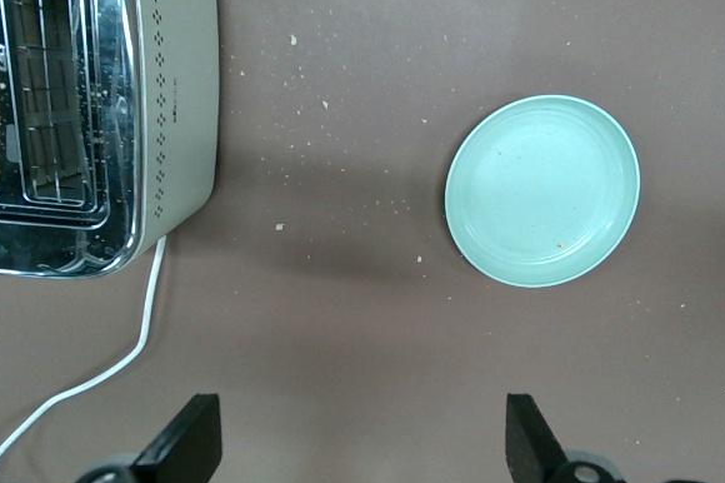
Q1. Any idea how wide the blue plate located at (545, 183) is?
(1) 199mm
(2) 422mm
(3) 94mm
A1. (1)

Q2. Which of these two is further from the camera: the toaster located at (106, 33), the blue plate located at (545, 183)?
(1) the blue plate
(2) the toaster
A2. (1)

